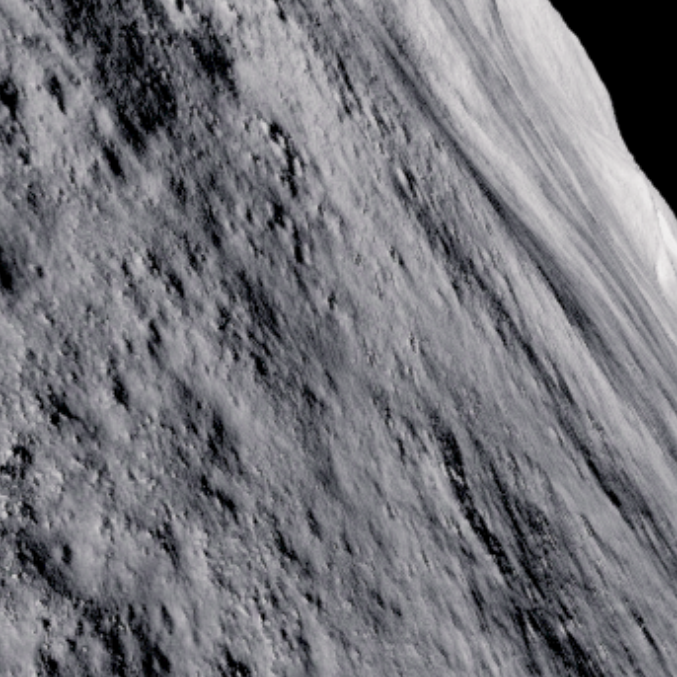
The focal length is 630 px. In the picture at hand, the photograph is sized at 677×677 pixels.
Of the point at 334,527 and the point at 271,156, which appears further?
the point at 271,156

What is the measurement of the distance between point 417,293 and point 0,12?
14211 mm

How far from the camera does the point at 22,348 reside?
9.21 meters

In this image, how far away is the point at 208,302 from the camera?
13085 millimetres

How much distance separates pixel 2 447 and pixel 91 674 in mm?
2863

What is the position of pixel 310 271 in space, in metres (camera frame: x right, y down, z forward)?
(-0.63, -1.80, 17.23)

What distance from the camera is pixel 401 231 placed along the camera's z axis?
82.2 ft

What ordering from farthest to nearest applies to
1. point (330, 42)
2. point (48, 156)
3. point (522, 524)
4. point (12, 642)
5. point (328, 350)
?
point (330, 42) > point (522, 524) > point (328, 350) > point (48, 156) > point (12, 642)

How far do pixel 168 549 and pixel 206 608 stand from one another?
3.16 ft

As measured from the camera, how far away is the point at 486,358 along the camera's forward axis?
25100 mm

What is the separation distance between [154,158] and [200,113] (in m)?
3.41

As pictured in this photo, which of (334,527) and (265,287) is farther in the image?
(265,287)

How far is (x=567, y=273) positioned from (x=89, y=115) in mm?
63681

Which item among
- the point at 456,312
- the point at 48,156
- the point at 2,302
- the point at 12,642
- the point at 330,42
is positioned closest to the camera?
the point at 12,642

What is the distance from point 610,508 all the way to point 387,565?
18.7 m

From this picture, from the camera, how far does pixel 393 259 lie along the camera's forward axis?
74.5 feet

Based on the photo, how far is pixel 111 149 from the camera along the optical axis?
1339cm

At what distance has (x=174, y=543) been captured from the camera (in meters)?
9.20

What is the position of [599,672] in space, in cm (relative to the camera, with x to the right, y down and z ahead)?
(720, 917, 1643)

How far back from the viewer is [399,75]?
4313 cm

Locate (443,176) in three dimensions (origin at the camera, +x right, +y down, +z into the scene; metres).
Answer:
(6.24, -9.39, 36.29)

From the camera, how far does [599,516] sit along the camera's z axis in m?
24.9
